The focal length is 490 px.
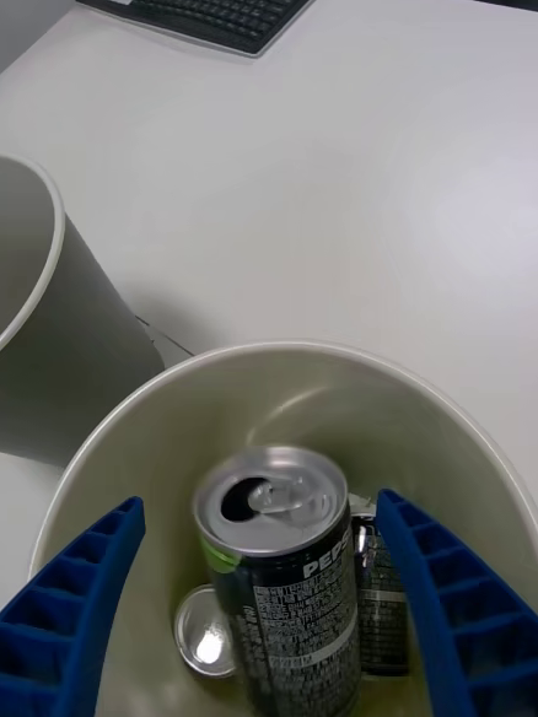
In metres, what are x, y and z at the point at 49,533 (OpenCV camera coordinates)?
(-0.097, 0.078, 0.208)

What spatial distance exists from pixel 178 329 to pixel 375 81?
1.351 feet

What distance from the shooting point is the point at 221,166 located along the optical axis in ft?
2.013

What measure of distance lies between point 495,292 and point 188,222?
34.9 cm

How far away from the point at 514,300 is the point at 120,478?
39.2 cm

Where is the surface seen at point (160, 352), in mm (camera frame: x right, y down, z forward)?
(-115, -6, 510)

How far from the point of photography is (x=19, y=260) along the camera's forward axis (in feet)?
1.393

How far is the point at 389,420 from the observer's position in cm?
24.0

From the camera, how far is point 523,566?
0.182m

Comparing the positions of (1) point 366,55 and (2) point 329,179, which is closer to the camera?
(2) point 329,179

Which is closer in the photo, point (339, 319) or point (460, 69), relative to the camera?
point (339, 319)

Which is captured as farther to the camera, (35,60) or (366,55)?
(35,60)

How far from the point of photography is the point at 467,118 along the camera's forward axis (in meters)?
0.567

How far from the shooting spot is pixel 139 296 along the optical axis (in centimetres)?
54.9

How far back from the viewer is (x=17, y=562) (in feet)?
1.440

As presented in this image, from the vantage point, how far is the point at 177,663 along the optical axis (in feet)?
0.873

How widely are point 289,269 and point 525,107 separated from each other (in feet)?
1.086

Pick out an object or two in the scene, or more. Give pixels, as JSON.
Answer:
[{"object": "can", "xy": [289, 588]}]
